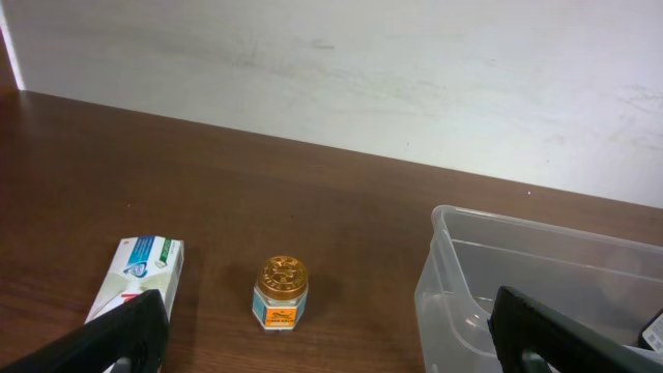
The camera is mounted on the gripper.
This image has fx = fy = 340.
**Depth-wise, how much farther is pixel 208,140 than pixel 594,261?**
About 24.9 cm.

**Let me know the depth of pixel 164,136.**
About 54.1 cm from the camera.

**What's the z-distance of pixel 424,110 from the camera?**
Its depth is about 58.8 cm.

**Tell which is farther away: pixel 137,286 or pixel 553,178.**
Pixel 553,178 is deeper.

